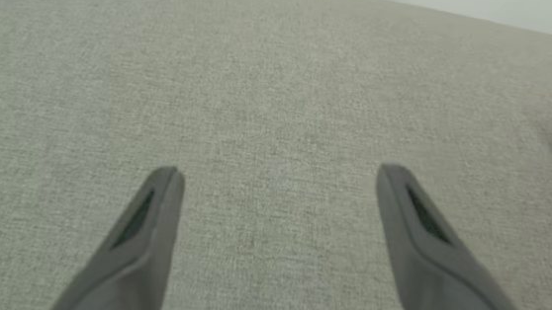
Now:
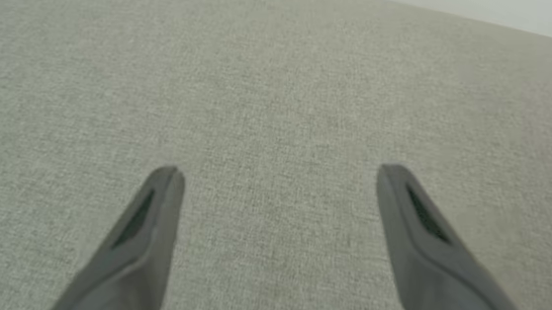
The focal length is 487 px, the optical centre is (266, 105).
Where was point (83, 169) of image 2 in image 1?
out of view
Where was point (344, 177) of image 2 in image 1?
[251, 173]
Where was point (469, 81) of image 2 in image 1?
[386, 65]
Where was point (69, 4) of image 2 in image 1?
out of view
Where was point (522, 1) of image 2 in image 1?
out of view
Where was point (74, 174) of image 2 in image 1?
out of view
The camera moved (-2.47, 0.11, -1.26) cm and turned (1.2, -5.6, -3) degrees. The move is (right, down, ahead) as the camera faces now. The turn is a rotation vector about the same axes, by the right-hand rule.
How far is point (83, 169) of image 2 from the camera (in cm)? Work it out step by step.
In image 1: out of view, so can't triangulate
Estimated depth ≈ 21.6 cm
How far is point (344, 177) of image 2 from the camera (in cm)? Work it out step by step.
In image 1: (251, 173)
Lens distortion: small
With the camera's turn undone = (251, 173) rotated by (-1.2, 5.6, 3) degrees = (295, 184)
Shift in x = 295 - 344 = -49 px
Pixels from centre = 295 - 266 = 29 px
Depth = (focal length · move right - pixels from centre · move ahead) / shift = (487 · (-2.47) - 29 · (-1.26)) / (-49) = (-1202.89 - (-36.54)) / (-49) = -1166.35 / (-49) = 23.8 cm
